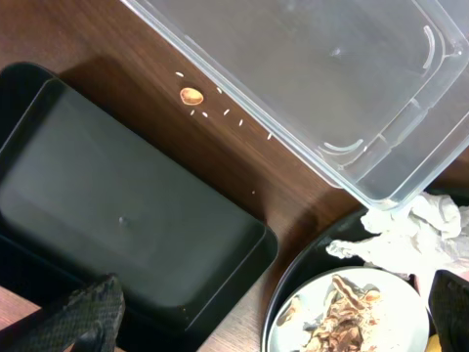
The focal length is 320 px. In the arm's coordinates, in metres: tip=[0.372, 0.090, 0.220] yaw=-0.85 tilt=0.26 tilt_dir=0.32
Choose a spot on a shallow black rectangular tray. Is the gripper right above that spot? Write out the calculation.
Shallow black rectangular tray: at (10, 255)
Going straight down, the gripper lands at: (255, 160)
Offset right in the picture ≈ -0.239 m
Offset up in the picture ≈ -0.091 m
Picture right, in the arm's axes = (cos(yaw), sin(yaw)) = (cos(-0.85), sin(-0.85)) = (0.660, -0.751)
Picture up, in the arm's axes = (-sin(yaw), cos(yaw)) = (0.751, 0.660)
Move = offset right × picture right + offset up × picture up = -0.239 × (0.660, -0.751) + (-0.091) × (0.751, 0.660) = (-0.226, 0.119) m
New position = tip + move = (0.372, 0.090) + (-0.226, 0.119) = (0.146, 0.209) m
Distance to move = √((-0.226)² + 0.119²) = 0.255 m
Lined up (within 0.02 m)? 0.255 ≥ 0.02, so no
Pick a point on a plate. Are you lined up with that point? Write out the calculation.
Plate: at (403, 326)
Going straight down, the gripper lands at: (255, 160)
Offset right in the picture ≈ 0.170 m
Offset up in the picture ≈ -0.193 m
Picture right, in the arm's axes = (cos(yaw), sin(yaw)) = (cos(-0.85), sin(-0.85)) = (0.660, -0.751)
Picture up, in the arm's axes = (-sin(yaw), cos(yaw)) = (0.751, 0.660)
Move = offset right × picture right + offset up × picture up = 0.170 × (0.660, -0.751) + (-0.193) × (0.751, 0.660) = (-0.033, -0.255) m
New position = tip + move = (0.372, 0.090) + (-0.033, -0.255) = (0.339, -0.165) m
Distance to move = √((-0.033)² + (-0.255)²) = 0.257 m
Lined up (within 0.02 m)? 0.257 ≥ 0.02, so no
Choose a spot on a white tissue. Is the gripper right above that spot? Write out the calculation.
White tissue: at (438, 236)
Going straight down, the gripper lands at: (255, 160)
Offset right in the picture ≈ 0.182 m
Offset up in the picture ≈ -0.070 m
Picture right, in the arm's axes = (cos(yaw), sin(yaw)) = (cos(-0.85), sin(-0.85)) = (0.660, -0.751)
Picture up, in the arm's axes = (-sin(yaw), cos(yaw)) = (0.751, 0.660)
Move = offset right × picture right + offset up × picture up = 0.182 × (0.660, -0.751) + (-0.070) × (0.751, 0.660) = (0.068, -0.183) m
New position = tip + move = (0.372, 0.090) + (0.068, -0.183) = (0.440, -0.093) m
Distance to move = √(0.068² + (-0.183)²) = 0.195 m
Lined up (within 0.02 m)? 0.195 ≥ 0.02, so no
